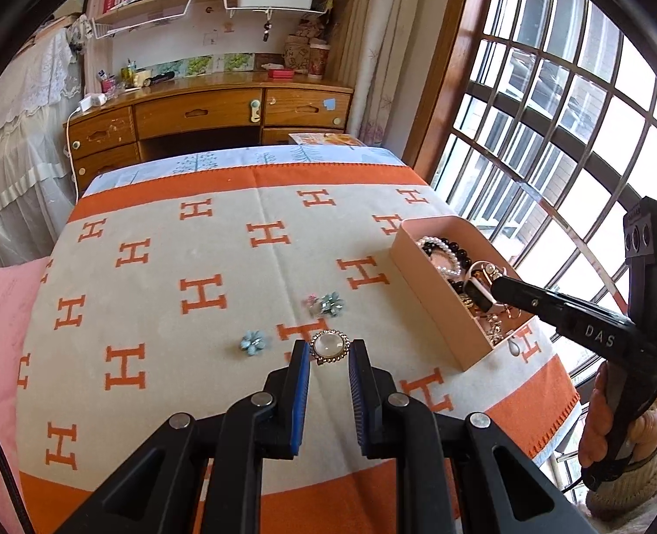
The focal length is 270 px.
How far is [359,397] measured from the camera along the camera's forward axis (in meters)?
0.081

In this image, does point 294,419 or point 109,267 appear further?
point 109,267

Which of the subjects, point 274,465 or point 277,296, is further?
point 277,296

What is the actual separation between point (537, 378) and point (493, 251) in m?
0.177

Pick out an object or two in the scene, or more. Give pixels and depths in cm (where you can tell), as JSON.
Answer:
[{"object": "box", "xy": [430, 299], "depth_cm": 26.7}, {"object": "barred window", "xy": [566, 129]}, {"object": "blue flower brooch", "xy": [253, 341], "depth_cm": 21.5}, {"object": "flower cluster brooch", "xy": [326, 302], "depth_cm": 25.0}, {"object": "wooden desk", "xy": [212, 111], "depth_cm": 79.2}, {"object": "round pearl brooch", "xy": [330, 346], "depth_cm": 12.7}]

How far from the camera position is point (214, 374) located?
194 mm

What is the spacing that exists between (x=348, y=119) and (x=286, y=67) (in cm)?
51.5

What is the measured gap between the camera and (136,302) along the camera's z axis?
222 mm

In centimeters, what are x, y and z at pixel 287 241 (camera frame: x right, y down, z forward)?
(-4.8, -3.0, 31.4)

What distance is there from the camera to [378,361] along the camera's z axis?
0.227m

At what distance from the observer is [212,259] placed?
0.277 meters

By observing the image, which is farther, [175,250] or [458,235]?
[458,235]

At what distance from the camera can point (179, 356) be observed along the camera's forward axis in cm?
19.7

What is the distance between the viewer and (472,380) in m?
0.223

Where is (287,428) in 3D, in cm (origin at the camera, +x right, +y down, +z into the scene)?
(-1.2, 4.7, 6.8)

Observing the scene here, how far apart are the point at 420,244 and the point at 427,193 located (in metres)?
0.189

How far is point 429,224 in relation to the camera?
32.9 centimetres

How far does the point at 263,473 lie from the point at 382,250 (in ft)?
0.897
